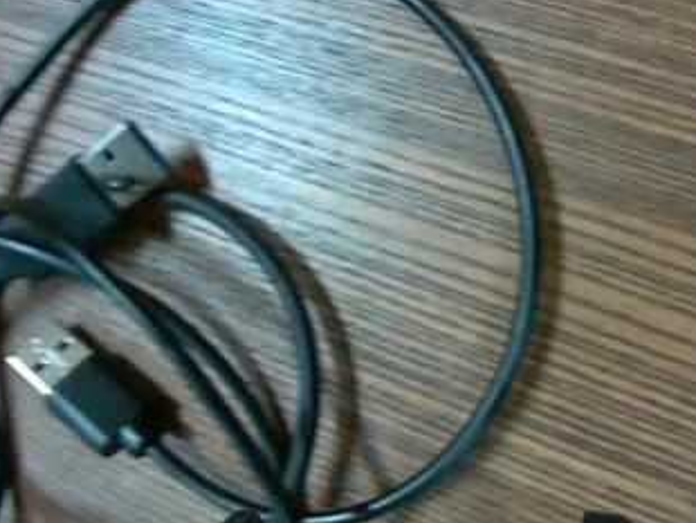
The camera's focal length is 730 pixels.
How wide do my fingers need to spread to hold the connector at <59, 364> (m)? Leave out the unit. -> 0.013
